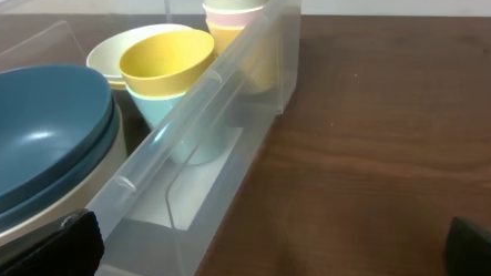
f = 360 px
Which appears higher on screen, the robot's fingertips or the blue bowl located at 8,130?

the blue bowl located at 8,130

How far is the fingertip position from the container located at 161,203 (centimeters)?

about 8.9 cm

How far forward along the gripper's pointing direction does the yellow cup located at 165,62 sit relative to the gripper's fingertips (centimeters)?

about 21.7 cm

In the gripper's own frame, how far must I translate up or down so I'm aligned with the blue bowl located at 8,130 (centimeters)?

down 7.1 cm

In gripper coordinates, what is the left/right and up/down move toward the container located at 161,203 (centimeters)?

left 5.0 cm / down 3.7 cm

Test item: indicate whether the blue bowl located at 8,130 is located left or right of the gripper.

left

